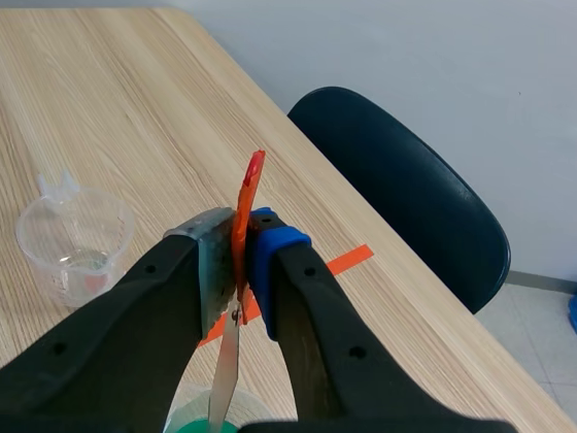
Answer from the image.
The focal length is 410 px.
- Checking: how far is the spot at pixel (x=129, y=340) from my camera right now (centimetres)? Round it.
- 7 cm
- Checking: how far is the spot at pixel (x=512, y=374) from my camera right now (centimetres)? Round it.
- 50 cm
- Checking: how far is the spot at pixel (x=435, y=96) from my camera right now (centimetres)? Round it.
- 101 cm
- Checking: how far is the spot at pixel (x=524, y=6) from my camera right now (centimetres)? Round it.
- 85 cm
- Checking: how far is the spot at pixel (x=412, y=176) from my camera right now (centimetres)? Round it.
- 62 cm
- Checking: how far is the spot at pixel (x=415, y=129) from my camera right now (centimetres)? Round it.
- 108 cm
